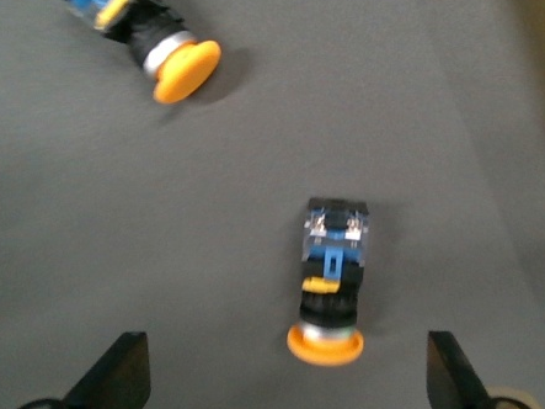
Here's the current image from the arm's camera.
The z-distance from the camera to the point at 421,163 is 0.243 metres.
Measured from the camera, the point at 481,95 is 0.232 metres away.
The estimated depth of the point at 100,312 from the camera is 0.279 metres.
